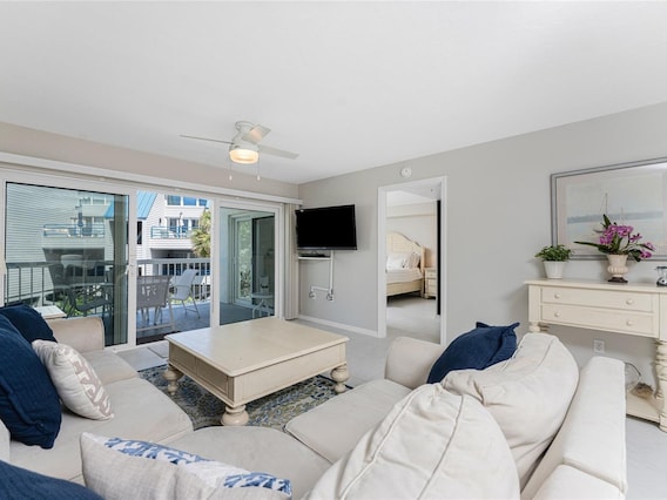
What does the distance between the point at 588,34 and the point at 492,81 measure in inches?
20.4

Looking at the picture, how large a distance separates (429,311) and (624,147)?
12.8 feet

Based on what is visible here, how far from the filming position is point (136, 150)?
3.45 metres

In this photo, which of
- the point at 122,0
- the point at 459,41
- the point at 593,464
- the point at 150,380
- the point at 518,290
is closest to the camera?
the point at 593,464

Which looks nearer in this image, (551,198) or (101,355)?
(101,355)

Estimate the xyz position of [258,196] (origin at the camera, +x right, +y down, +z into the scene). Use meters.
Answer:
(-1.12, -0.79, 4.54)

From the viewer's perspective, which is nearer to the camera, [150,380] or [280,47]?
[280,47]

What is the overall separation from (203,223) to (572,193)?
21.2 ft

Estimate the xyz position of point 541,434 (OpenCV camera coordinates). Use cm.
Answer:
(57, 51, 88)

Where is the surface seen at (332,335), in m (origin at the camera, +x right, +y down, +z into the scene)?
(-0.01, 0.73, 2.65)

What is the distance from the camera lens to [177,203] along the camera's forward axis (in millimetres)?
8574

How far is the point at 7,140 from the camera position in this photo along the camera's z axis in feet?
8.74

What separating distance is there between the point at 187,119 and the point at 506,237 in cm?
327

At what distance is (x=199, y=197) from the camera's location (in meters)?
4.07

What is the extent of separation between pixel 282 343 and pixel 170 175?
269 centimetres

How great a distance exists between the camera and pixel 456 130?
3.02 meters

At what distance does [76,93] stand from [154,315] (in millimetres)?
3230

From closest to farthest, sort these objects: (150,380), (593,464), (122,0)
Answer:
(593,464) < (122,0) < (150,380)

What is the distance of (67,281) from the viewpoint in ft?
10.3

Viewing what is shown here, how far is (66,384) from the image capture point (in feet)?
4.02

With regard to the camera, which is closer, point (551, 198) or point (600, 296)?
point (600, 296)

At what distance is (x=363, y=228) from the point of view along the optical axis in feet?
14.6

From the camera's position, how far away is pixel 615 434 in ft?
2.69
